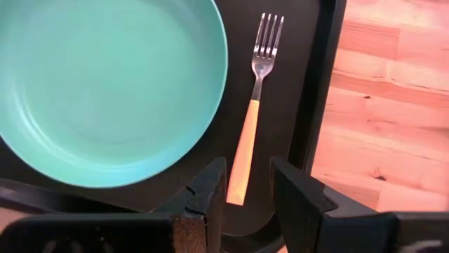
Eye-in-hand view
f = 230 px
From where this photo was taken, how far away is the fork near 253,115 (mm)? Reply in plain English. Along the camera's viewing axis, the fork near 253,115 is 241 mm out.
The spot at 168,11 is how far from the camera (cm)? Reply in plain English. The estimated depth of the spot at 168,11 from the camera is 25.5 cm.
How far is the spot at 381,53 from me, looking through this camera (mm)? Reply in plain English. The z-distance from the camera to the spot at 381,53 is 254 mm.
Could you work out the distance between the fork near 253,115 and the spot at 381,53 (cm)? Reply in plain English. distance from the fork near 253,115 to the spot at 381,53 is roughly 16.3 cm
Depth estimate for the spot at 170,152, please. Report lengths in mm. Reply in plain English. The spot at 170,152 lies at roughly 230 mm from the camera.
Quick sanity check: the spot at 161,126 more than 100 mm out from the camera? yes
